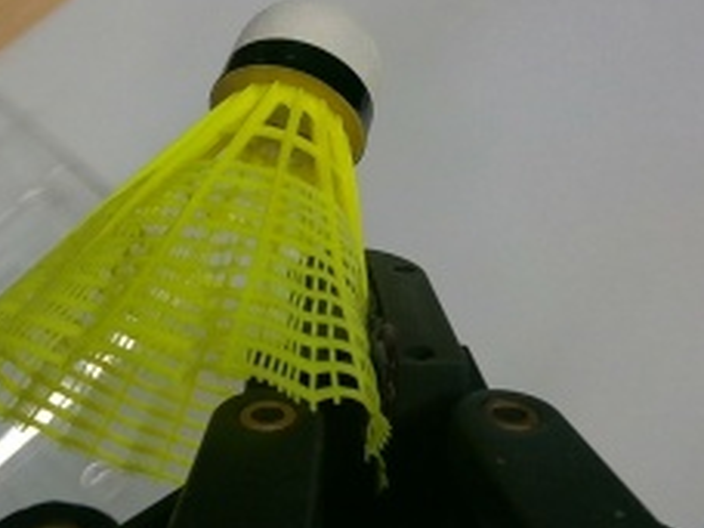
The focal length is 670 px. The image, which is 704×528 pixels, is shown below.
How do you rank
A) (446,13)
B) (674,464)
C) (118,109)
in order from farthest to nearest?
1. (446,13)
2. (118,109)
3. (674,464)

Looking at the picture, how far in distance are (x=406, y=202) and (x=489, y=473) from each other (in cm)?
26.4

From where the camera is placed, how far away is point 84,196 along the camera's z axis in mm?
312

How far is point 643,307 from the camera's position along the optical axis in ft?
1.047

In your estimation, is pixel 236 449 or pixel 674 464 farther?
pixel 674 464

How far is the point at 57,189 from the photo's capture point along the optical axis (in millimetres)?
311

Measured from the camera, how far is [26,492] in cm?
26.4

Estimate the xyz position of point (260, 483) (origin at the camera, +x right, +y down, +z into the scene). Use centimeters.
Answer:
(-0.9, 2.1, 6.3)

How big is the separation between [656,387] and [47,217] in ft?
0.944

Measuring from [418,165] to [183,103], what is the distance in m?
0.121

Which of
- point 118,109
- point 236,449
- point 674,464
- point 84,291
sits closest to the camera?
point 236,449

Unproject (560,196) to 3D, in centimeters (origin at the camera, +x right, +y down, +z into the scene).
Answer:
(9.9, -3.2, 33.5)

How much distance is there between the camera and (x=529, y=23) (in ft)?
1.210

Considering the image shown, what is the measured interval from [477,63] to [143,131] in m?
0.174

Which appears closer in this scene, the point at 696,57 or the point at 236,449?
the point at 236,449

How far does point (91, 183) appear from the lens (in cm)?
31.4

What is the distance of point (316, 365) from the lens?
0.083m

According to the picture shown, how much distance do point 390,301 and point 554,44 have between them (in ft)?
1.016

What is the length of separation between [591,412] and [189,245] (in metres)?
0.252

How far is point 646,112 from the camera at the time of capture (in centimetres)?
35.6

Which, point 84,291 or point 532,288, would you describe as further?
point 532,288

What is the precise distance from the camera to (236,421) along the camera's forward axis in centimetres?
7.3

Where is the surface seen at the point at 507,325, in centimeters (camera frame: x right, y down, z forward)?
(6.9, 2.8, 30.9)
